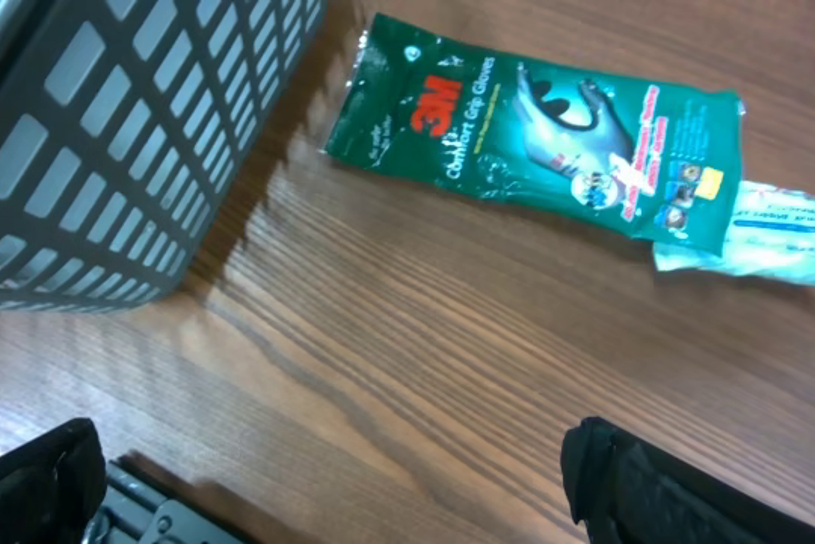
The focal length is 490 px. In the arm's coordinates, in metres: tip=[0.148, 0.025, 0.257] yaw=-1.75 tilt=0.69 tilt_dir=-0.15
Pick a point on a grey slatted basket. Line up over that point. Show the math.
Grey slatted basket: at (56, 213)
Going straight down, the gripper lands at: (347, 406)
Error right in the image ~ -0.110 m
Error up in the image ~ 0.076 m
Image right, in the arm's axes = (cos(yaw), sin(yaw)) = (cos(-1.75), sin(-1.75)) = (-0.178, -0.984)
Image up, in the arm's axes = (-sin(yaw), cos(yaw)) = (0.984, -0.178)
Move = error right * image right + error up * image up = -0.110 * (-0.178, -0.984) + 0.076 * (0.984, -0.178) = (0.094, 0.095) m
Target = tip + move = (0.148, 0.025) + (0.094, 0.095) = (0.242, 0.120) m
Distance to move = sqrt(0.094**2 + 0.095**2) = 0.134 m
Already lined up (within 0.02 m)? 0.134 >= 0.02, so no
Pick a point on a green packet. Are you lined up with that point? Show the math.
Green packet: at (605, 148)
Going straight down, the gripper lands at: (347, 406)
Error right in the image ~ 0.193 m
Error up in the image ~ 0.189 m
Image right, in the arm's axes = (cos(yaw), sin(yaw)) = (cos(-1.75), sin(-1.75)) = (-0.178, -0.984)
Image up, in the arm's axes = (-sin(yaw), cos(yaw)) = (0.984, -0.178)
Move = error right * image right + error up * image up = 0.193 * (-0.178, -0.984) + 0.189 * (0.984, -0.178) = (0.152, -0.224) m
Target = tip + move = (0.148, 0.025) + (0.152, -0.224) = (0.300, -0.199) m
Distance to move = sqrt(0.152**2 + (-0.224)**2) = 0.271 m
Lined up (within 0.02 m)? 0.271 >= 0.02, so no
